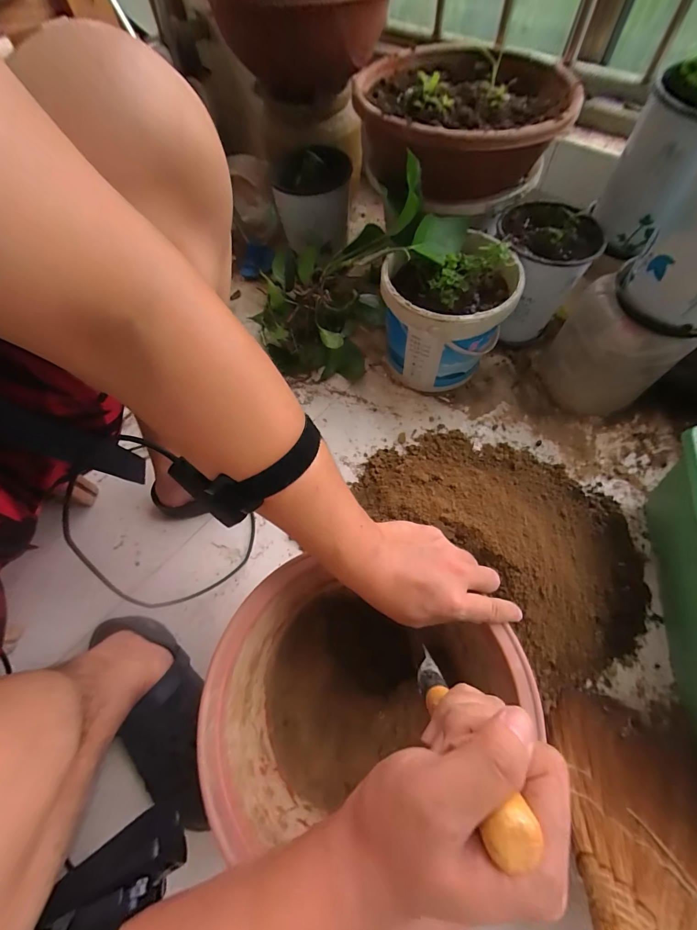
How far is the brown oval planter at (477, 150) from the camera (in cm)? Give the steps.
Endpoints: (351, 97), (584, 97)
Actual span ≈ 38.3 cm
Apparent span = 584 − 351 = 233 px
Focal length ≈ 360 px
Depth = focal length × actual span / apparent span = 360 × 38.3 / 233 = 59.2 cm
